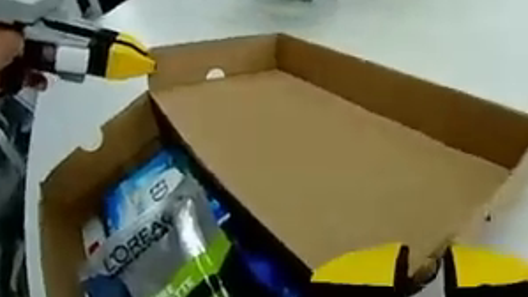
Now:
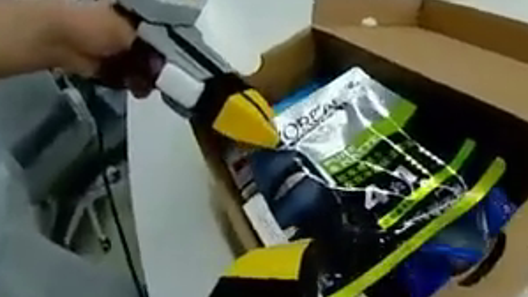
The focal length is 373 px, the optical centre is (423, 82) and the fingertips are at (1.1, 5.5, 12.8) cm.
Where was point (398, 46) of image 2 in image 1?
[242, 109]
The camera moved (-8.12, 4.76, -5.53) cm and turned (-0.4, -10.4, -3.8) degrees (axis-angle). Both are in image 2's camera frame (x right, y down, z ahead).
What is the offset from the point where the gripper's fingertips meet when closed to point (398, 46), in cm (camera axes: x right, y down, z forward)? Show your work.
In image 1: (242, 109)
Lens distortion: too large to triangulate
Depth by eye ≈ 33.2 cm
Right of the camera = (x - centre x) × depth / focal length = (398 - 423) × 33.2 / 373 = -2.2 cm
Down from the camera = (y - centre y) × depth / focal length = (46 - 82) × 33.2 / 373 = -3.2 cm
From the fingertips = (right, down, depth) - fingertips = (-2.2, -3.2, 33.2) - (1.1, 5.5, 12.8) = (-3.3, -8.7, 20.4) cm
Between the fingers? no
